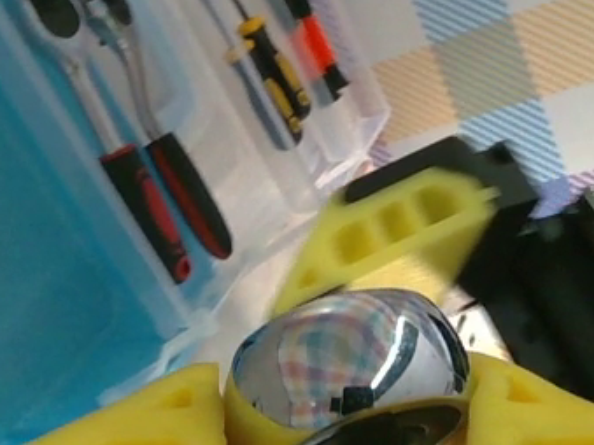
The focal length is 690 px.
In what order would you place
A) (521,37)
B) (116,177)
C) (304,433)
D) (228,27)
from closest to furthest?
(304,433) → (116,177) → (228,27) → (521,37)

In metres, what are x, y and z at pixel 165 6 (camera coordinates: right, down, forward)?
(-0.062, -0.103, 0.321)

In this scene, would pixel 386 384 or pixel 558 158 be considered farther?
pixel 558 158

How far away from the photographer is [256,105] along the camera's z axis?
0.344 metres

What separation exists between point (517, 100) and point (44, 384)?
517 mm

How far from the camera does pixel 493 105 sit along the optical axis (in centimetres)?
69.1

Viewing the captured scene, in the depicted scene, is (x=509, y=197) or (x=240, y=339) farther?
(x=240, y=339)

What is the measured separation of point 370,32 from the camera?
714 millimetres

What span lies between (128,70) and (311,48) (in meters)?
0.116

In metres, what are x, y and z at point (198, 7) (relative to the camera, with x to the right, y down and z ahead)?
(-0.047, -0.103, 0.325)

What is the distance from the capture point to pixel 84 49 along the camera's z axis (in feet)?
0.978

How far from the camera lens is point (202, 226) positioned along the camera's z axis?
1.090ft

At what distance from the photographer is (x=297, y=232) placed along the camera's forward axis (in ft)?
1.207

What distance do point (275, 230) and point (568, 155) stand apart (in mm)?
431

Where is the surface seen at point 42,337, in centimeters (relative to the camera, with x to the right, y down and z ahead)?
(-12.5, 5.6, 35.3)

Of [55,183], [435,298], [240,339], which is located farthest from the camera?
[240,339]

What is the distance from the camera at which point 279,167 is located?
0.359 meters

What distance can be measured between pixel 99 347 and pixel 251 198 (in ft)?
0.370

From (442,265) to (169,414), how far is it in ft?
0.373

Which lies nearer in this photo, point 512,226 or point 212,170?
point 512,226

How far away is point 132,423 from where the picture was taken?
0.078 meters

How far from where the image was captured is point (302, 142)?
0.371 metres
